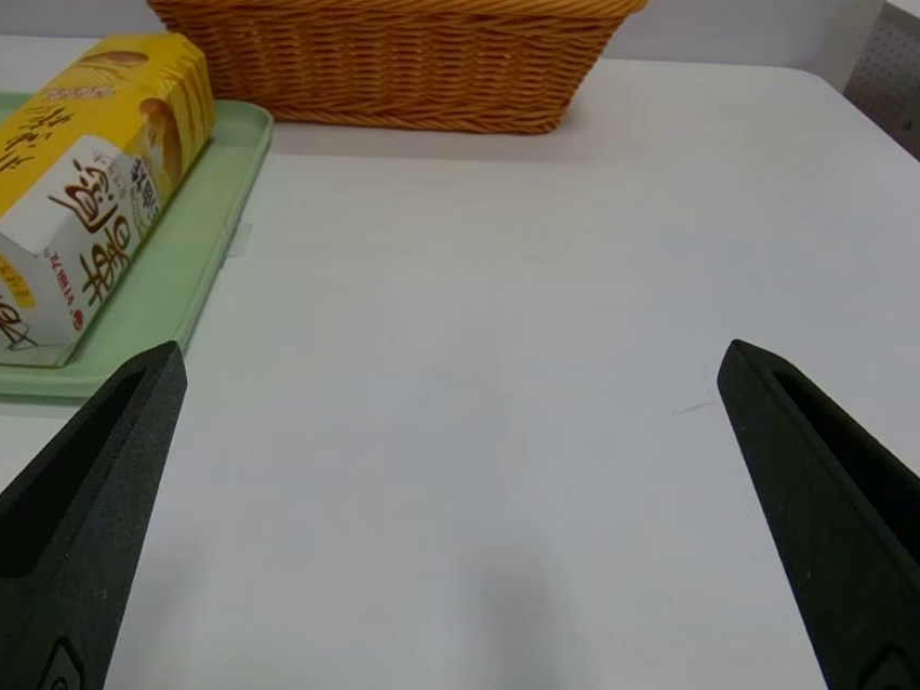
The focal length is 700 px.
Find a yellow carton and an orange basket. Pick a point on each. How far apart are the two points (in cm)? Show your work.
Yellow carton: pixel (7, 247), depth ≈ 23.2 cm
Orange basket: pixel (472, 66), depth ≈ 40.9 cm
Gap across the image ≈ 22.7 cm
Depth gap = 40.9 − 23.2 = 17.7 cm
Total distance = √(gap across the image² + depth gap²) = √(22.7² + 17.7²) = 28.8 cm
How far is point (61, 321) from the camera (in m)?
0.259
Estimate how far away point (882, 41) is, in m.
0.821
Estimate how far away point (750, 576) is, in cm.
21.4
